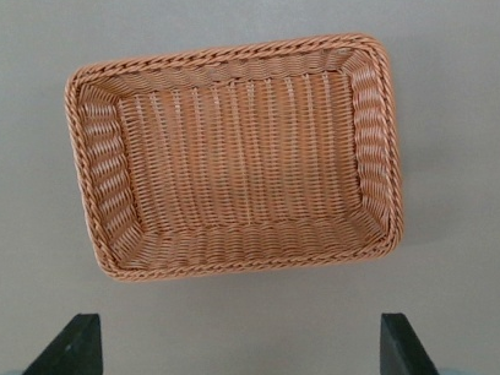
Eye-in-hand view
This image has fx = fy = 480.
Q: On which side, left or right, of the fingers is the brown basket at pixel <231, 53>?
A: left
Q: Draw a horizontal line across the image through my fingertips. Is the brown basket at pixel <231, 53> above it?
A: yes
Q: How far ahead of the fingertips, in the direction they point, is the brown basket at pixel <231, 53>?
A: 339 mm
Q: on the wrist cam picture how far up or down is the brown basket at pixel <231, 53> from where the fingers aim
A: up: 128 mm
